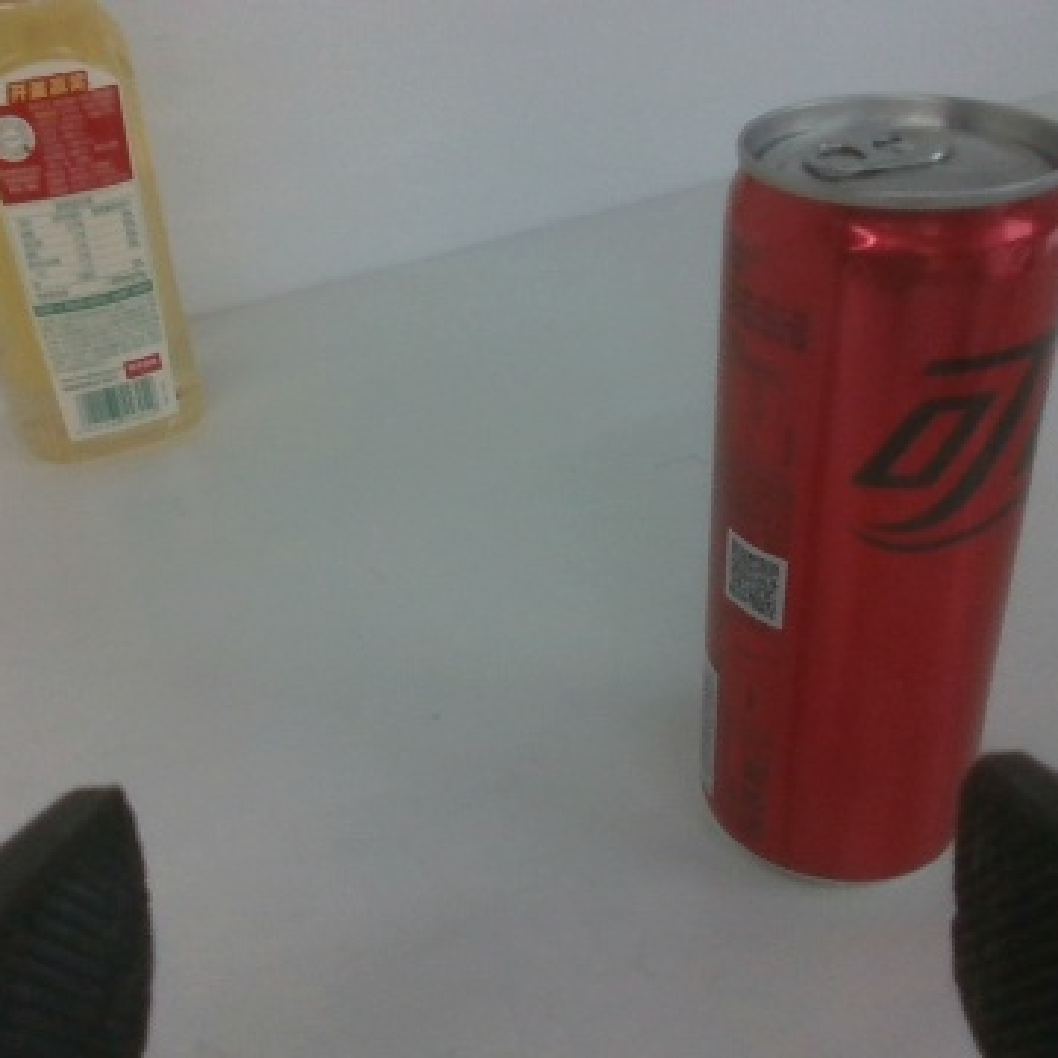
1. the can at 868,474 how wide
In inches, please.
Approx. 2.1 inches
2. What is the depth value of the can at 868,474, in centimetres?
Approx. 21.7 centimetres
